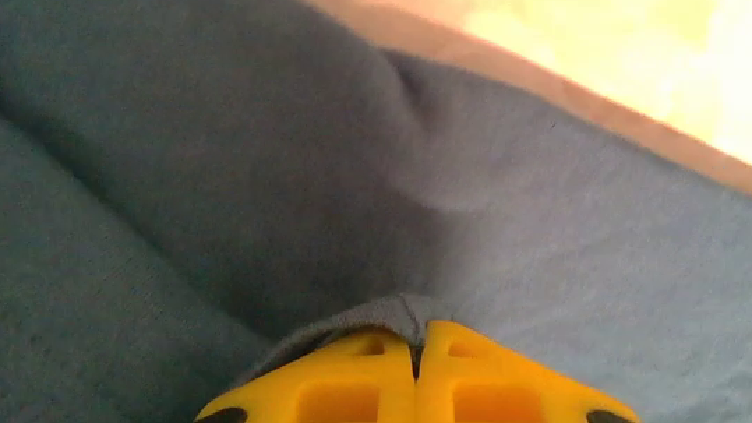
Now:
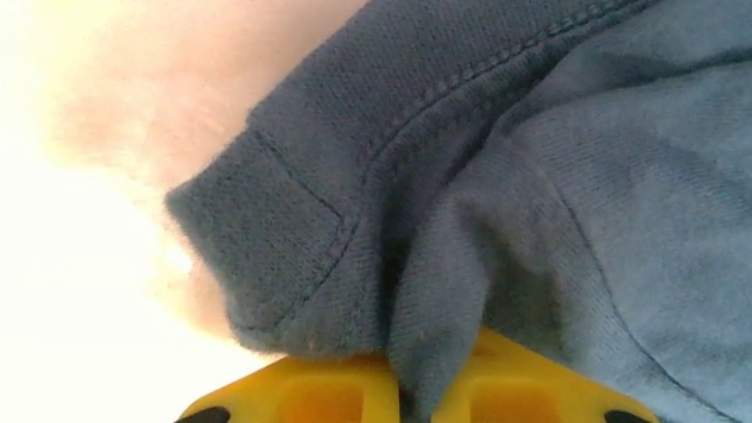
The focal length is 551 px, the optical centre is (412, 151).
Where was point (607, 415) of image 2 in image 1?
on the gripper
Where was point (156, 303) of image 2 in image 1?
out of view
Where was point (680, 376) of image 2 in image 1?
out of view
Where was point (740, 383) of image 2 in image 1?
out of view
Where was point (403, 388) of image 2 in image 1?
on the gripper
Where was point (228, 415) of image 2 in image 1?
on the gripper
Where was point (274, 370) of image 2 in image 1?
on the gripper
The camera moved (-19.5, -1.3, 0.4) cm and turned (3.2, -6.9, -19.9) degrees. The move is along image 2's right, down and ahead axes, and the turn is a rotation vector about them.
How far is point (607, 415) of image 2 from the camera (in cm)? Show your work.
In image 1: it moves with the camera, so can't triangulate
Depth by eye ~ 6.3 cm
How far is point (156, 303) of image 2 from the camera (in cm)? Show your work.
In image 1: out of view, so can't triangulate
Depth by eye ~ 9.0 cm
